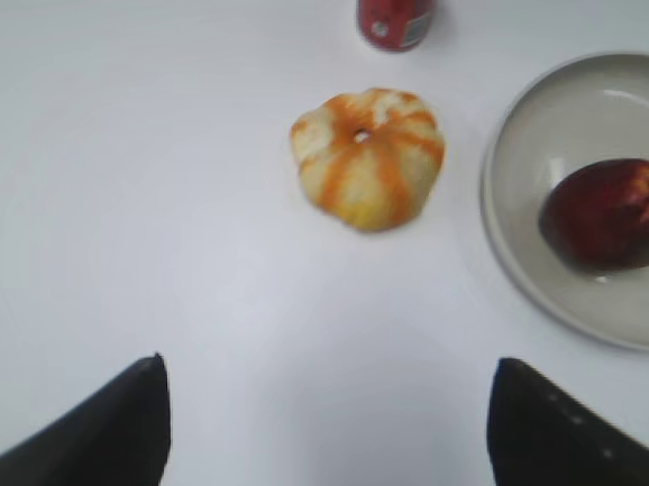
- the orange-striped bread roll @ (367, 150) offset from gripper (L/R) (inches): right by 1.1
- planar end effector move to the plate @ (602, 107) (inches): right by 7.9, up by 1.0
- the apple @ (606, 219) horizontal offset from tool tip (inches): right by 6.4
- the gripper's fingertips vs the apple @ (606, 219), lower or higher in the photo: lower
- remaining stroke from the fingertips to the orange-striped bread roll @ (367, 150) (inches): 9.8
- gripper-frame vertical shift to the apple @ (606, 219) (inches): down by 1.0
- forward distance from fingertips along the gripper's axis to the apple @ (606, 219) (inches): 8.1
